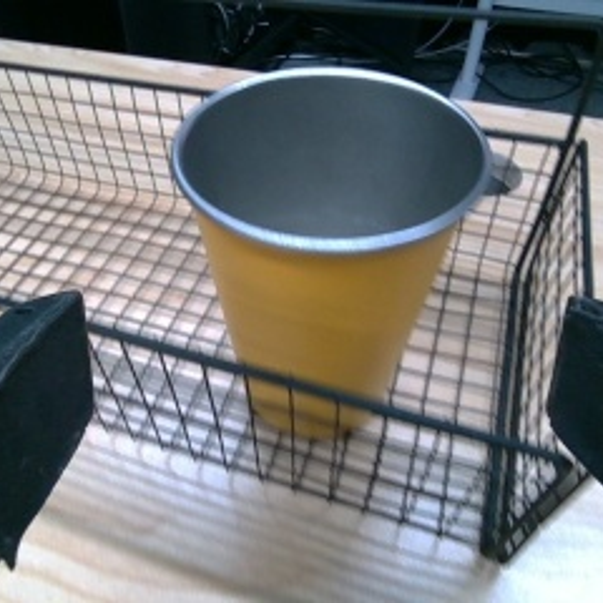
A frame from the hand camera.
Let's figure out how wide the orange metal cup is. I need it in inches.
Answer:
Probably around 3.2 in.
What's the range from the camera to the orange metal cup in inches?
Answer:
The camera is 4.8 in from the orange metal cup.
